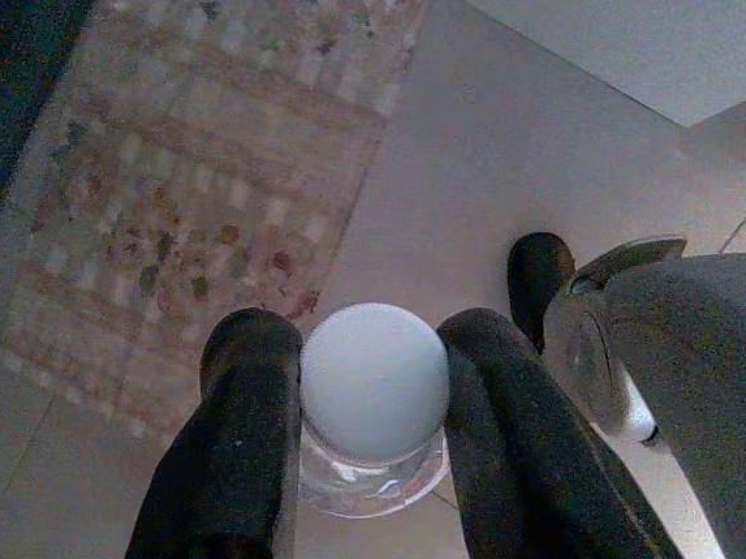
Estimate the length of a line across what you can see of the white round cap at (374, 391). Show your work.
Real size ≈ 2.6 cm
Endpoints: (374, 304), (374, 460)
Apparent size = 460 − 304 = 156 px
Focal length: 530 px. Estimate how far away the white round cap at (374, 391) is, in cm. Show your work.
Distance from the camera = focal length × real size ÷ apparent size = 530 × 2.6 ÷ 156 = 8.8 cm
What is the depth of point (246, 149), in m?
0.655
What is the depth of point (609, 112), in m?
0.574
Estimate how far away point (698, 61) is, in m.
0.454
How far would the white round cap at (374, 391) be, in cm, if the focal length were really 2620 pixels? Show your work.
Distance from the camera = focal length × real size ÷ apparent size = 2620 × 2.6 ÷ 156 = 43.7 cm
